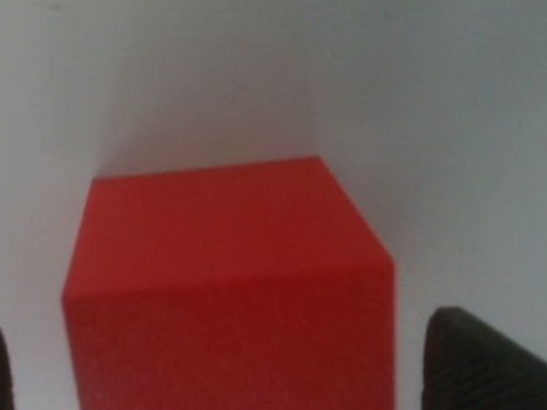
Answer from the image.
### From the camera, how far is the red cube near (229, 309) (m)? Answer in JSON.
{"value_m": 0.099}

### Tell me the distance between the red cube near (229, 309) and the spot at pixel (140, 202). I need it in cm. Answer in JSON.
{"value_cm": 4.4}

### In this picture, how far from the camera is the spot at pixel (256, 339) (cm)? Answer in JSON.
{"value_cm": 10.1}

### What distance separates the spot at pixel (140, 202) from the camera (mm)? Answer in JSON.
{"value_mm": 134}

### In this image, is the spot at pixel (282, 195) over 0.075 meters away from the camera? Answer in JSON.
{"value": true}

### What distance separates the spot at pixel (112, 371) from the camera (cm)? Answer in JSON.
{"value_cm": 9.9}

